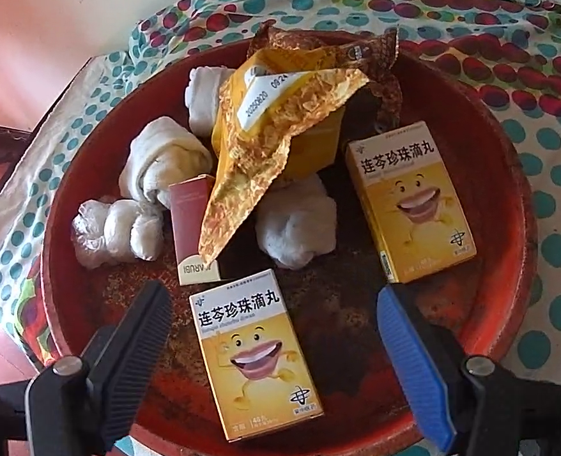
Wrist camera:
> Estimate how far from the lens the spot at column 363, row 168 is.
8.6 inches
> Depth check: is the spot at column 179, row 39 in front of the spot at column 457, row 262 from the camera's point of view?
no
> Looking at this photo, what's the depth of the spot at column 222, row 372?
7.7 inches
> What's the depth to the spot at column 34, row 154?
22.4 inches
> Now determine: the spot at column 184, row 297 or the spot at column 517, row 55, which is farther from the camera?
the spot at column 517, row 55
> What's the as-the-crow-flies distance from the spot at column 179, row 39 to the spot at column 517, row 55?
14.6 inches
